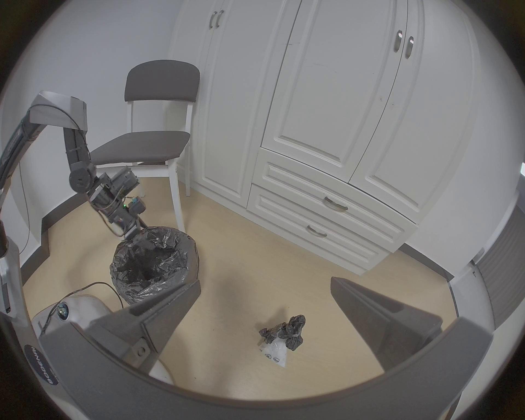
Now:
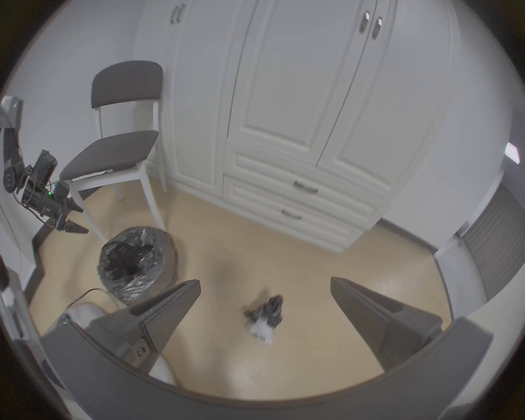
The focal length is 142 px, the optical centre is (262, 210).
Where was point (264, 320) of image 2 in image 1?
[282, 341]
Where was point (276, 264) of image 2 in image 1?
[296, 282]
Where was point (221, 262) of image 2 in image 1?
[239, 274]
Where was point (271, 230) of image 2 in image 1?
[293, 246]
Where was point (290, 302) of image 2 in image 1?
[309, 324]
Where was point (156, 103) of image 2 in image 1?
[190, 105]
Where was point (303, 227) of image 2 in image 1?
[327, 246]
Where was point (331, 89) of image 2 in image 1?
[368, 107]
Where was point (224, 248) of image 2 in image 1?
[244, 259]
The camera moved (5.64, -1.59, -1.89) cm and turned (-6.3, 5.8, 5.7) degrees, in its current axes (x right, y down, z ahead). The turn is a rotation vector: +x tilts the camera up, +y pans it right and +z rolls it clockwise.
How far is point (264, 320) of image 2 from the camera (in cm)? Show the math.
Same point in image 1: (282, 341)
Lens distortion: too large to triangulate
Depth ≈ 41.4 cm
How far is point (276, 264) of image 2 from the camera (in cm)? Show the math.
Same point in image 1: (296, 282)
Lens distortion: too large to triangulate
Depth ≈ 68.3 cm
